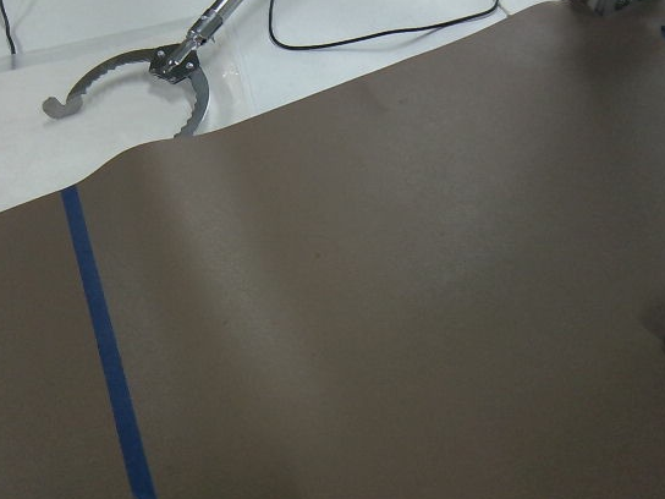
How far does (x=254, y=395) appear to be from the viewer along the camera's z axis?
10.96 inches

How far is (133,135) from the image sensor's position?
51.7 cm

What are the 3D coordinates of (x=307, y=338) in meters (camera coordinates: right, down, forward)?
(-0.013, 0.046, 0.292)

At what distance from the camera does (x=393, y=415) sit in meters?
0.27

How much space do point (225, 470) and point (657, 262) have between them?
9.54 inches

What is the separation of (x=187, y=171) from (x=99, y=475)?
7.04 inches

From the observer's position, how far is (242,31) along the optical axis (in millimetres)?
584

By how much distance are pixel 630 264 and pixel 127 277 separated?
272mm

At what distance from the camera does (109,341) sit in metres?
0.30

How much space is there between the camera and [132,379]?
288 millimetres

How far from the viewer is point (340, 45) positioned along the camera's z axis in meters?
0.56

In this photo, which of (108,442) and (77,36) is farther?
(77,36)

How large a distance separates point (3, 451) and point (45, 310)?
0.08m

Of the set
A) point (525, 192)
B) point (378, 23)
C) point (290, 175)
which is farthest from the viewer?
point (378, 23)

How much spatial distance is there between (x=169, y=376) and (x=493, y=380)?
161 mm

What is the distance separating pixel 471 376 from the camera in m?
0.27

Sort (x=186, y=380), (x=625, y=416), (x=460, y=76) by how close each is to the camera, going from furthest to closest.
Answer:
(x=460, y=76) → (x=186, y=380) → (x=625, y=416)

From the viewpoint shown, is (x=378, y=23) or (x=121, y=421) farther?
(x=378, y=23)

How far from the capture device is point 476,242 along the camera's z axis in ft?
1.02

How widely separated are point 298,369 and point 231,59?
38.2 centimetres

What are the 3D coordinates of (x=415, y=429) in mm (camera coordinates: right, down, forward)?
(39, 84, 263)

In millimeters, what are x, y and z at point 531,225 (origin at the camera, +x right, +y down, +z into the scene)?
(110, -13, 315)

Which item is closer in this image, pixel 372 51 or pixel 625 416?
pixel 625 416
